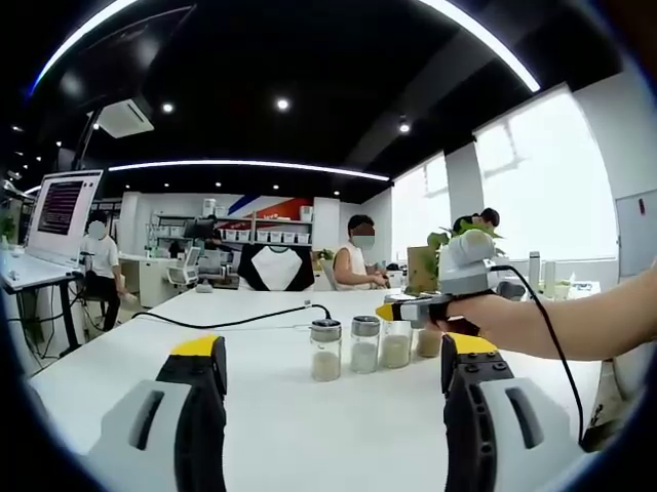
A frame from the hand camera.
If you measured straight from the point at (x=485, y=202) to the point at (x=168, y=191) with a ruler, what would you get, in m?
6.507 meters
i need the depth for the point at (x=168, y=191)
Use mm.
4198 millimeters
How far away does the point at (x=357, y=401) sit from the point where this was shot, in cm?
21.8 centimeters
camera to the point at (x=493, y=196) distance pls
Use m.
2.054 meters
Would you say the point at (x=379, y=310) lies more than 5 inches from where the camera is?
yes
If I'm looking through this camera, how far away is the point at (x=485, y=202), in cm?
216.0 centimeters
